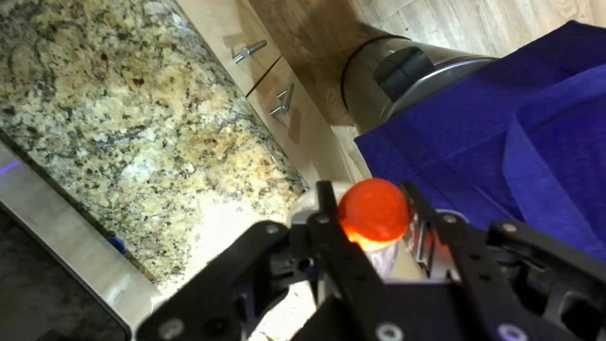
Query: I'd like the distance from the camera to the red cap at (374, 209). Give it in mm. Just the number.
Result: 149
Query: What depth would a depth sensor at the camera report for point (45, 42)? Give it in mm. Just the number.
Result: 289
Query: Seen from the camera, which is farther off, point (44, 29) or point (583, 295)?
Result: point (44, 29)
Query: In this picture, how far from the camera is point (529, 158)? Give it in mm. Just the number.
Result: 284
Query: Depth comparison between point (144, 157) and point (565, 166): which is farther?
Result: point (144, 157)
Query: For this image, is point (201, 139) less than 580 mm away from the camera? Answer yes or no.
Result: yes
